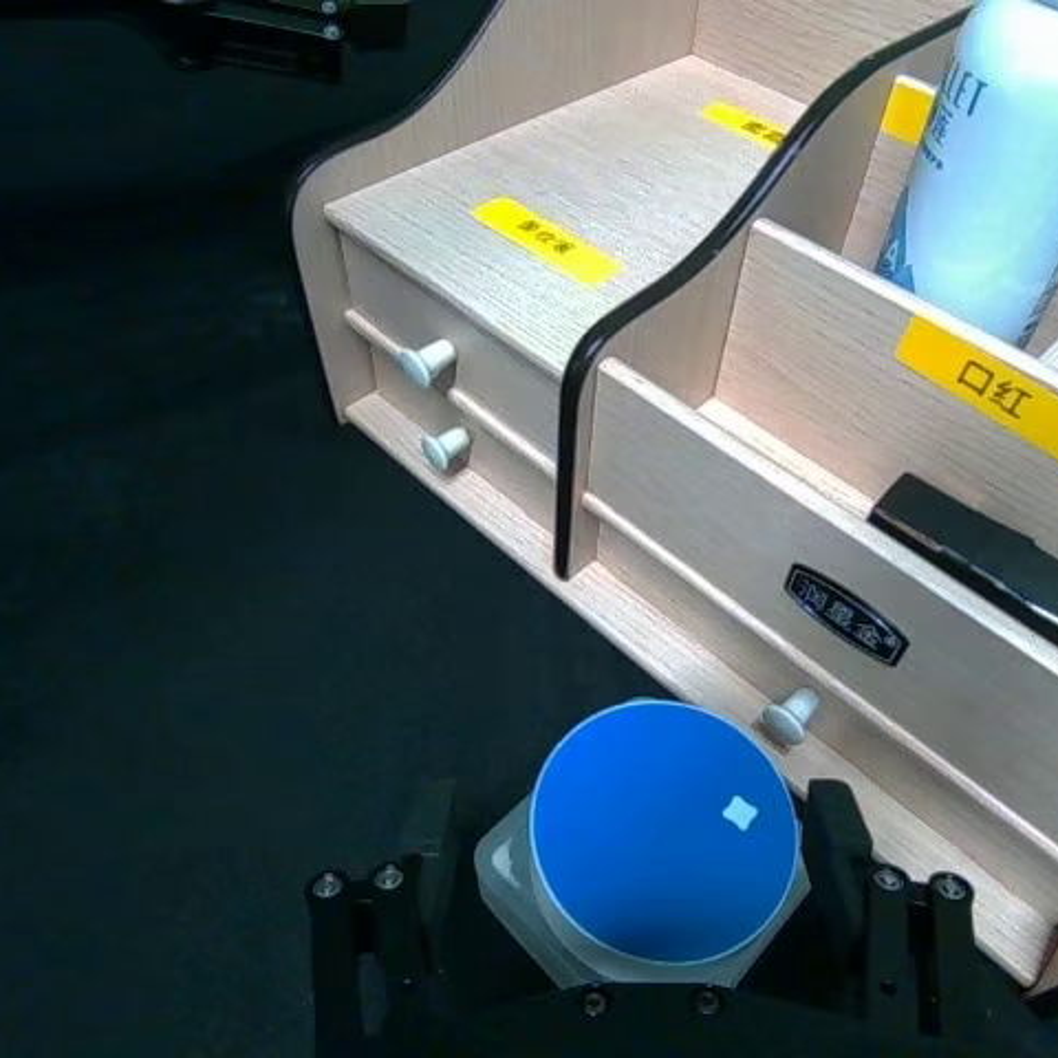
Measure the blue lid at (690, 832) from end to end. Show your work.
Actual size ≈ 5.2 cm
Edge pixels: (532, 832), (796, 832)
Apparent size = 796 − 532 = 264 px
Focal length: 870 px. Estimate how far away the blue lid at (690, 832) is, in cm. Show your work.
Depth = focal length × actual size ÷ apparent size = 870 × 5.2 ÷ 264 = 17.1 cm
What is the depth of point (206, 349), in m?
0.337
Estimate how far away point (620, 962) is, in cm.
16.0
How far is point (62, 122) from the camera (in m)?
0.442
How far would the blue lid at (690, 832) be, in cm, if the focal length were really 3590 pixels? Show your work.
Depth = focal length × actual size ÷ apparent size = 3590 × 5.2 ÷ 264 = 70.7 cm
